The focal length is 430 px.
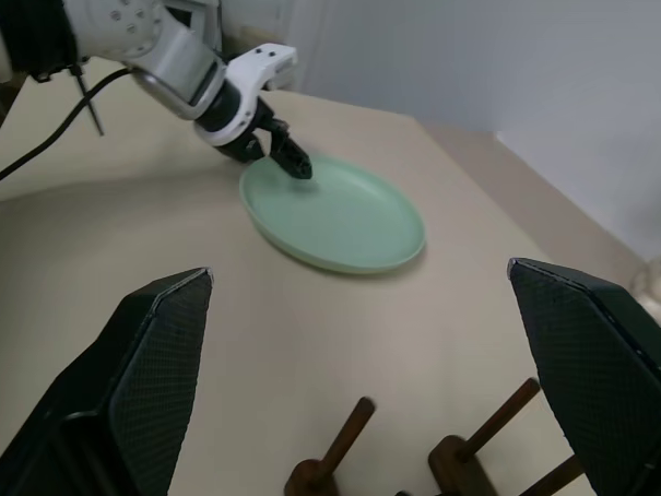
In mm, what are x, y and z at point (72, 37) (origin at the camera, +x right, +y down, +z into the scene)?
(-163, -133, 267)

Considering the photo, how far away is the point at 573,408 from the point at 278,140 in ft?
1.26

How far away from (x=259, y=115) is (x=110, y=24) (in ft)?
0.49

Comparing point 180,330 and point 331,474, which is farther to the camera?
point 331,474

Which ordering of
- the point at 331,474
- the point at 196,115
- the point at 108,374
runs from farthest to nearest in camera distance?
1. the point at 196,115
2. the point at 331,474
3. the point at 108,374

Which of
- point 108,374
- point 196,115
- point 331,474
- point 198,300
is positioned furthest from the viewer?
point 196,115

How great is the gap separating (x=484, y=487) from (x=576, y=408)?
209 millimetres

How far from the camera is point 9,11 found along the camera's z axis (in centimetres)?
24.0

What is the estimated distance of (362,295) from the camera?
368 mm

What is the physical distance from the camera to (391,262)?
39.7cm

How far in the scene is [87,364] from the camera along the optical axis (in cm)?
6.1

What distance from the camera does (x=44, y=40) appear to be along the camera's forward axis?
0.845ft

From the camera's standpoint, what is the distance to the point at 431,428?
0.28 metres

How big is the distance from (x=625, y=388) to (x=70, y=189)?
0.40 meters

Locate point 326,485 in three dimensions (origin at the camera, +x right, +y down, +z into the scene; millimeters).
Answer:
(-2, 121, 216)

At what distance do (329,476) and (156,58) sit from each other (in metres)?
0.31

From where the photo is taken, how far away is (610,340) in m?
0.07

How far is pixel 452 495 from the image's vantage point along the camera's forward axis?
240 millimetres

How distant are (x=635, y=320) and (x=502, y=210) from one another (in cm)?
58.0

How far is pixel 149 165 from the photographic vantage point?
1.381ft

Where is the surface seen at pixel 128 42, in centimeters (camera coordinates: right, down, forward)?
(-14.1, -14.4, 29.6)

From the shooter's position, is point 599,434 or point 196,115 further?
point 196,115

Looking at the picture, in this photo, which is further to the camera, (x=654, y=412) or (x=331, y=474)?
(x=331, y=474)
